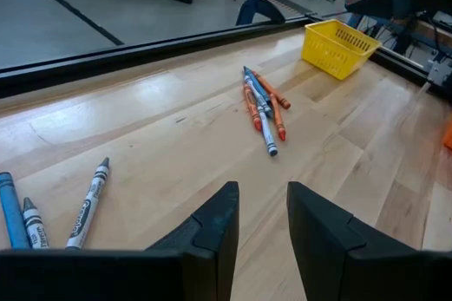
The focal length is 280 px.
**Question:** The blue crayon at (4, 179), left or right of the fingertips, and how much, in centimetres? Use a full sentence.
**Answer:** I need to move sideways to line up with the blue crayon at (4, 179), and the move is 16.7 centimetres left.

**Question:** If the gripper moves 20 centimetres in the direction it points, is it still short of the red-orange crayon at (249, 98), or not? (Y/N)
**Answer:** Y.

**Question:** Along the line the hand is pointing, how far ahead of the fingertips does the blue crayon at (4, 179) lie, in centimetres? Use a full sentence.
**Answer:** Along the gripper's pointing direction, the blue crayon at (4, 179) lies ahead of the fingertips by 6.9 centimetres.

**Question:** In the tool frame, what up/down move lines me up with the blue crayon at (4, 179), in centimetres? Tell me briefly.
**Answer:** It's 2.8 centimetres down in the gripper's frame.

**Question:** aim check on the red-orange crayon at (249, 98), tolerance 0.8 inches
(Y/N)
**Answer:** Y.

